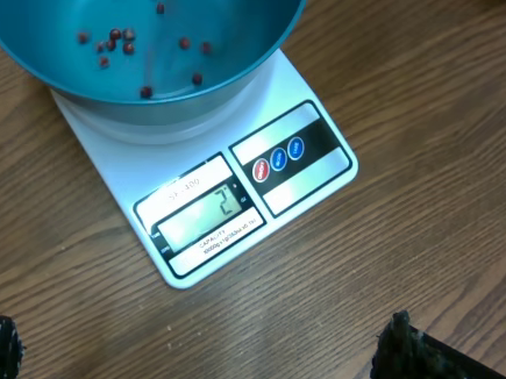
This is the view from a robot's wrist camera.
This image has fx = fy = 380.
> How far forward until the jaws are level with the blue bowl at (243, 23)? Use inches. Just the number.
7.8
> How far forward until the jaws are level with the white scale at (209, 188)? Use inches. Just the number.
6.0
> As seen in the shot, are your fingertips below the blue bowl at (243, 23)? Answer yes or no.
Yes.
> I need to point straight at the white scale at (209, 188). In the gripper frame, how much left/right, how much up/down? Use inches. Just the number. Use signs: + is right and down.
(0.1, 1.0)
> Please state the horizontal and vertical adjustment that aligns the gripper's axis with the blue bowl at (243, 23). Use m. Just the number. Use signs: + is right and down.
(0.025, -0.071)
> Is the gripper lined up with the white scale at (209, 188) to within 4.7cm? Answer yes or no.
Yes.
